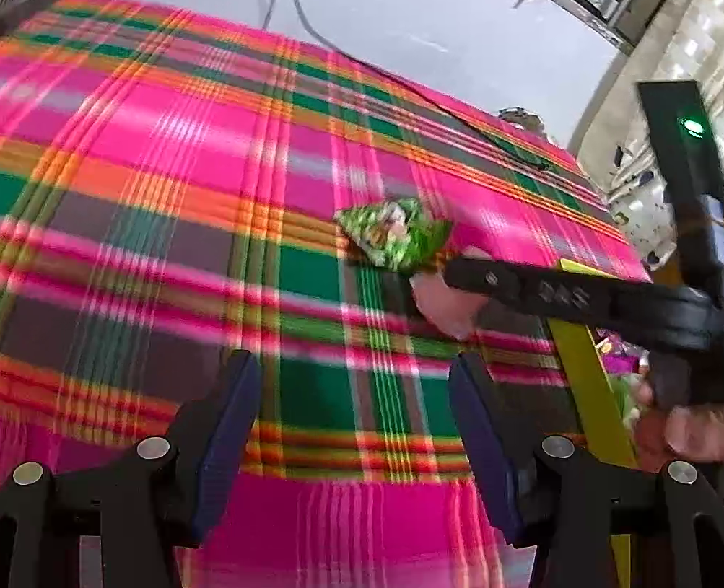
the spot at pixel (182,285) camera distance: 20.9 centimeters
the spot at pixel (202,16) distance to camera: 42.0 centimeters
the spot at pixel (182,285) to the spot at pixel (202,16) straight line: 39.2 centimeters
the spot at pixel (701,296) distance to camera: 11.5 centimeters
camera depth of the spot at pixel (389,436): 20.8 centimeters
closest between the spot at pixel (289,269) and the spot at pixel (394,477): the spot at pixel (394,477)
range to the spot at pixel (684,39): 55.5 centimeters
